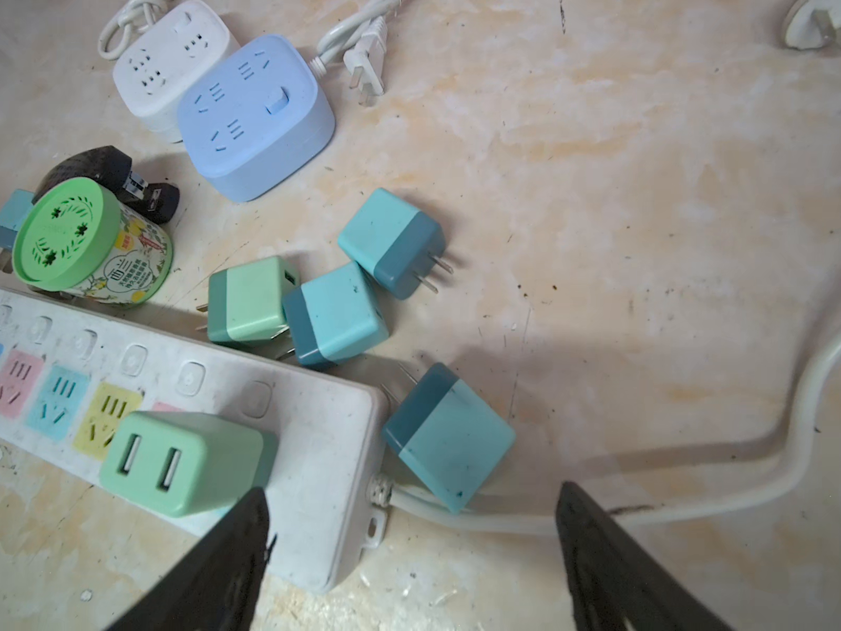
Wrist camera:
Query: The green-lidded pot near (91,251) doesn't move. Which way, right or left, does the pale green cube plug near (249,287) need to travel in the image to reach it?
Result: left
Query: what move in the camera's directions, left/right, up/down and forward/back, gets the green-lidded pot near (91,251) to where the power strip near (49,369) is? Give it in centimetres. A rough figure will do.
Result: 3 to the left, 6 down, 1 forward
